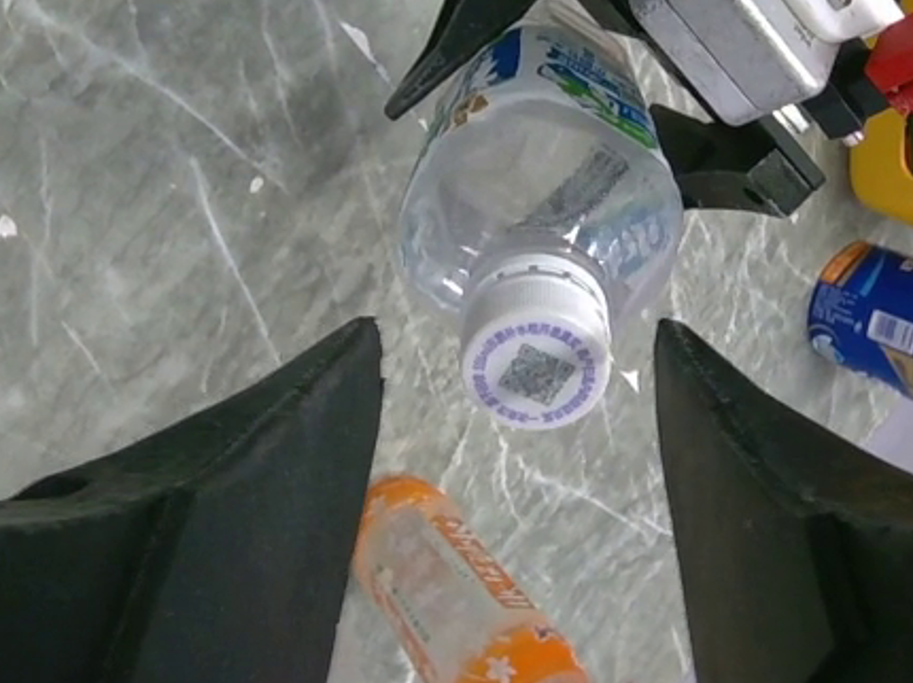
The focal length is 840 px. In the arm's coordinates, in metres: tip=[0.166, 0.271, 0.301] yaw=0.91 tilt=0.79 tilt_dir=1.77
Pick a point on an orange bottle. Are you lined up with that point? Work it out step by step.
Orange bottle: pixel (508, 681)
Spot straight below the gripper: (480, 317)
Gap right in the image ≈ 0.068 m
Gap up in the image ≈ -0.224 m
Image right, in the arm's axes = (cos(yaw), sin(yaw)) = (cos(0.91), sin(0.91)) = (0.614, 0.790)
Image up, in the arm's axes = (-sin(yaw), cos(yaw)) = (-0.790, 0.614)
Move = gap right · image right + gap up · image up = 0.068 · (0.614, 0.790) + (-0.224) · (-0.790, 0.614) = (0.219, -0.084) m
Goal = tip + move = (0.166, 0.271) + (0.219, -0.084) = (0.385, 0.187) m
Length of the move = √(0.219² + (-0.084)²) = 0.235 m
Lined up (within 0.02 m)? 0.235 ≥ 0.02, so no
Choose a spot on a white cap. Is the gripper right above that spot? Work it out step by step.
White cap: pixel (536, 314)
Spot straight below the gripper: (480, 317)
Gap right in the image ≈ 0.009 m
Gap up in the image ≈ 0.000 m
Image right, in the arm's axes = (cos(yaw), sin(yaw)) = (cos(0.91), sin(0.91)) = (0.614, 0.790)
Image up, in the arm's axes = (-sin(yaw), cos(yaw)) = (-0.790, 0.614)
Move = gap right · image right + gap up · image up = 0.009 · (0.614, 0.790) + 0.000 · (-0.790, 0.614) = (0.006, 0.007) m
Goal = tip + move = (0.166, 0.271) + (0.006, 0.007) = (0.172, 0.278) m
Length of the move = √(0.006² + 0.007²) = 0.009 m
Lined up (within 0.02 m)? 0.009 < 0.02, so yes
